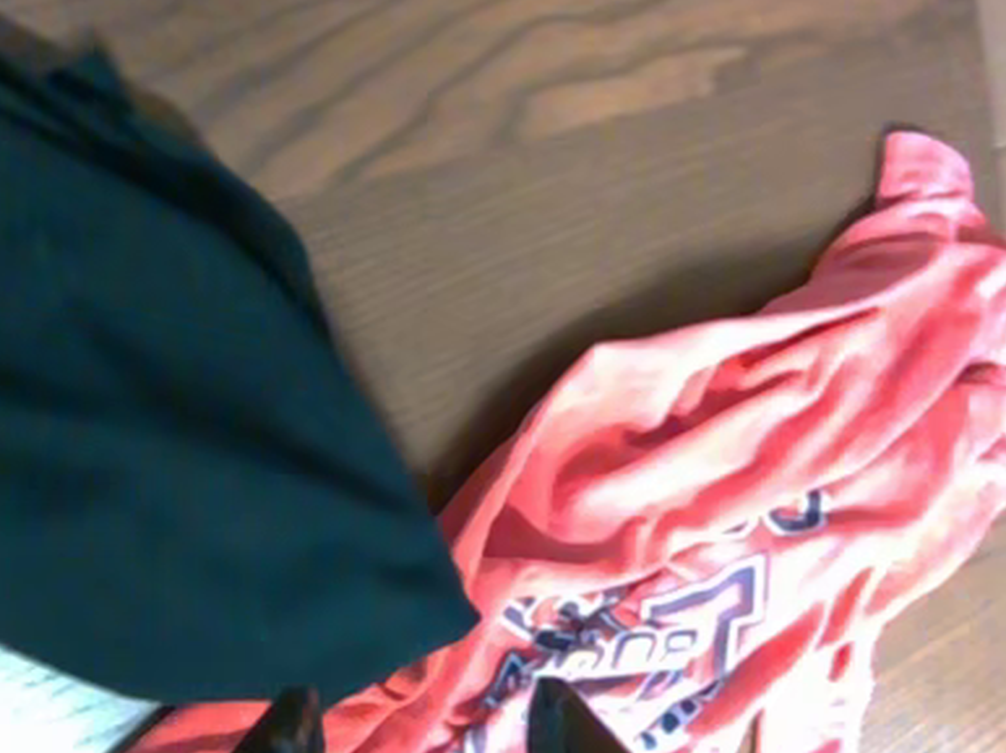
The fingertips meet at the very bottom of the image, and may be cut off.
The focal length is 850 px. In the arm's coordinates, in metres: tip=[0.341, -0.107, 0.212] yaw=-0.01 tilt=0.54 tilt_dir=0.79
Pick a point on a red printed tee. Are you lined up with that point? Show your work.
Red printed tee: at (767, 465)
Where the gripper would land: (187, 512)
Gap right in the image ~ 0.240 m
Gap up in the image ~ 0.010 m
Image right, in the arm's axes = (cos(yaw), sin(yaw)) = (cos(-0.01), sin(-0.01)) = (1.000, -0.010)
Image up, in the arm's axes = (-sin(yaw), cos(yaw)) = (0.010, 1.000)
Move = gap right * image right + gap up * image up = 0.240 * (1.000, -0.010) + 0.010 * (0.010, 1.000) = (0.240, 0.008) m
Goal = tip + move = (0.341, -0.107) + (0.240, 0.008) = (0.581, -0.099) m
Distance to move = sqrt(0.240**2 + 0.008**2) = 0.240 m
Lined up (within 0.02 m)? 0.240 >= 0.02, so no
